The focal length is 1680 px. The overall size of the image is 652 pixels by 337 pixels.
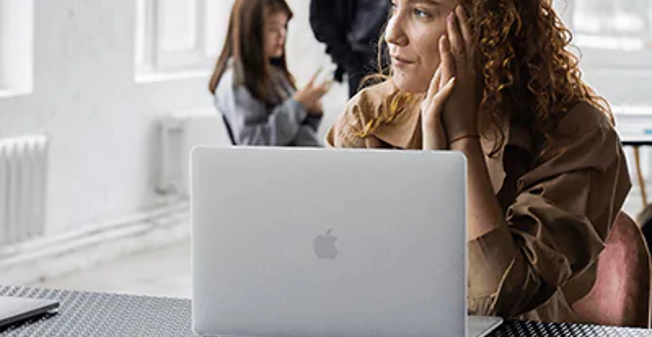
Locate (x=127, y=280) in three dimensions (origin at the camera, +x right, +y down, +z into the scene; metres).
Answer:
(-0.77, 0.44, 6.50)

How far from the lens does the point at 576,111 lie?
2.44 m

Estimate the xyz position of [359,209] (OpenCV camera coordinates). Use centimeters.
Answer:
(4, 5, 191)

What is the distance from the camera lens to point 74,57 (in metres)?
6.57

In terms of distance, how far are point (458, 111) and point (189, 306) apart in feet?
1.67

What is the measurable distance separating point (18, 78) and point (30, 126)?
0.18 meters

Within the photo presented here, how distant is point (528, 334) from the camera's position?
2118 mm

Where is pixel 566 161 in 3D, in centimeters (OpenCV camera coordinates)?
(34, -1, 238)

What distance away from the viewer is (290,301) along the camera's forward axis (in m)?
1.96

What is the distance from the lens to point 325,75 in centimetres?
903

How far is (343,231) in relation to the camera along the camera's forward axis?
1923mm

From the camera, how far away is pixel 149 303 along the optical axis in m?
2.29

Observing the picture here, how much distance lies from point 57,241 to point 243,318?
459 centimetres

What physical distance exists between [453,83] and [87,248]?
4448mm

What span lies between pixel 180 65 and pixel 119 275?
160 centimetres

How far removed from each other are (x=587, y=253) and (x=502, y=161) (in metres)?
0.21

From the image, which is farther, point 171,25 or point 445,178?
point 171,25

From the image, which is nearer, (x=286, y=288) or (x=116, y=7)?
(x=286, y=288)

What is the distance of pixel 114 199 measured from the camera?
7.00 meters

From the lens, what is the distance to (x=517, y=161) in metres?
2.49

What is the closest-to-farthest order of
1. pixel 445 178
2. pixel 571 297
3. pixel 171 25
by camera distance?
pixel 445 178, pixel 571 297, pixel 171 25

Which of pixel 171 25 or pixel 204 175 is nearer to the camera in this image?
pixel 204 175

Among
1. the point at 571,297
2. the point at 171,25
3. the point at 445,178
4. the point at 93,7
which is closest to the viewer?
the point at 445,178
